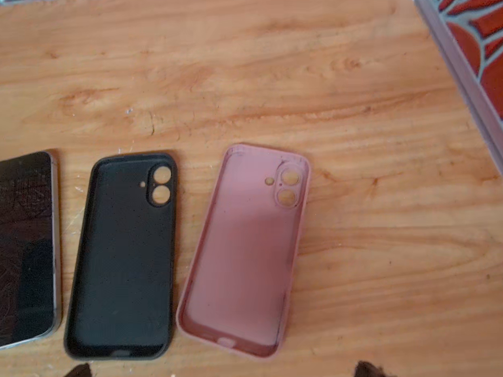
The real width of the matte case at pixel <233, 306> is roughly 7.4 cm.
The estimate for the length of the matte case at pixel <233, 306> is 15.1 cm.
